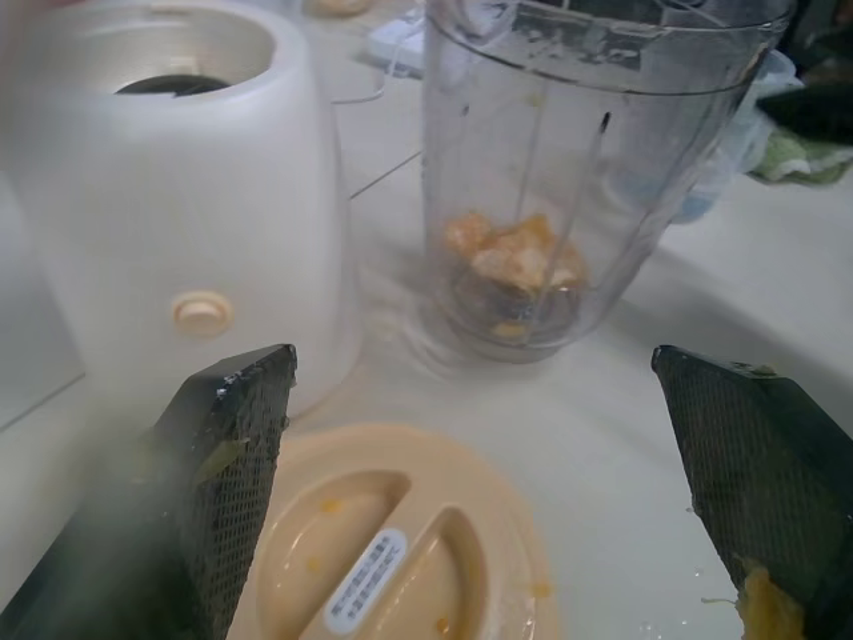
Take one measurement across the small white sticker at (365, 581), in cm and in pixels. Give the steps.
True span ≈ 1.1 cm
Edge pixels: (351, 571), (380, 591)
Span in the image = √((380 - 351)² + (591 - 571)²) = 35 px
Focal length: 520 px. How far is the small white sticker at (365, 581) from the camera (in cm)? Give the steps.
Distance from the camera = focal length · true span / span in the image = 520 · 1.1 / 35 = 16.3 cm
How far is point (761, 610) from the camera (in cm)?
6.5
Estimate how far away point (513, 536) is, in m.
0.196
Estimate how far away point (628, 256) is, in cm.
22.8
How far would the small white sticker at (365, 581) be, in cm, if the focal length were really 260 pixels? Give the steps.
Distance from the camera = focal length · true span / span in the image = 260 · 1.1 / 35 = 8.2 cm
